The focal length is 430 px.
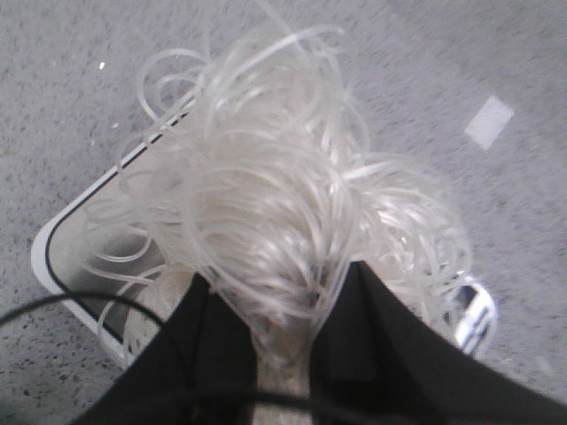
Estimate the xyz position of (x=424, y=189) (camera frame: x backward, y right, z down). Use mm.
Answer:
(-279, 90, -2)

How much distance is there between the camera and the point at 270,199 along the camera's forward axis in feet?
0.359

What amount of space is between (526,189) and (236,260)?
0.862 feet

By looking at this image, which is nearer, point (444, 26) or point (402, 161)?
point (402, 161)

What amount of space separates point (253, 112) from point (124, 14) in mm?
195

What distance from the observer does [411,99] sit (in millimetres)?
299

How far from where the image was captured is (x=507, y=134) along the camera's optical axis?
1.013 ft

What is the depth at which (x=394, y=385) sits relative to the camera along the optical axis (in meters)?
0.073

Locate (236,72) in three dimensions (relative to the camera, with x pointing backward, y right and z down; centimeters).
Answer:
(-12.7, -1.4, -3.5)

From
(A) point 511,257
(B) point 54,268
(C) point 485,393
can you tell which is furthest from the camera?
(A) point 511,257

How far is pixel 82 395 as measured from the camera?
0.204 m

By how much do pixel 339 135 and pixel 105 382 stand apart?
0.168 m

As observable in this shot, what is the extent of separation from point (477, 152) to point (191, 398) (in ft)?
0.915

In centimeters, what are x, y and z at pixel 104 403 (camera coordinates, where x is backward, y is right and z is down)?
(-6.6, -2.7, 3.2)

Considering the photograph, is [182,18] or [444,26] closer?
[182,18]

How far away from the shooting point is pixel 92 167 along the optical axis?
9.40 inches

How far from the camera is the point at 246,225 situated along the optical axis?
0.108 metres

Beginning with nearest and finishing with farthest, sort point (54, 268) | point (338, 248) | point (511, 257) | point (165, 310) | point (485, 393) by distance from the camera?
point (485, 393)
point (338, 248)
point (165, 310)
point (54, 268)
point (511, 257)

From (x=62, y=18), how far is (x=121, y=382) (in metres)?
0.259

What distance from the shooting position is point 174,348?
0.079 metres

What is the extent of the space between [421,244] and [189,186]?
0.083 meters

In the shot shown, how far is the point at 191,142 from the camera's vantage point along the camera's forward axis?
0.410 feet

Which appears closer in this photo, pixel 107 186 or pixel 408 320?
pixel 408 320
